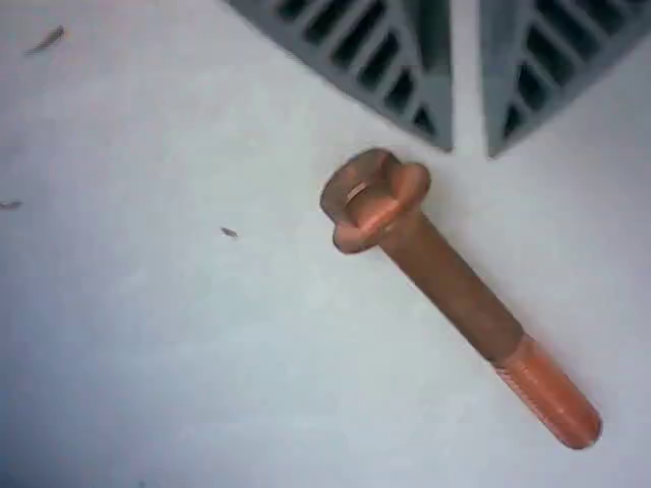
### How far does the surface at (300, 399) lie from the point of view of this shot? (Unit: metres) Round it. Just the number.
0.16

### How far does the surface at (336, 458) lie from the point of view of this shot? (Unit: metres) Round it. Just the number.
0.15

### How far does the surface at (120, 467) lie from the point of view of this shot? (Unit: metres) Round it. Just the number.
0.16

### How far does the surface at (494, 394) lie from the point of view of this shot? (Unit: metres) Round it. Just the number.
0.15

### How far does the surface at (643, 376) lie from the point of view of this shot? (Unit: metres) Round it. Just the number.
0.15

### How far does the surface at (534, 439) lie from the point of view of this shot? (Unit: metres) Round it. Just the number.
0.15

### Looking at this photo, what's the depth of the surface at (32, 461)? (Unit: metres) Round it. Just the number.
0.16

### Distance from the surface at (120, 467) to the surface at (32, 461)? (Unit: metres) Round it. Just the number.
0.03

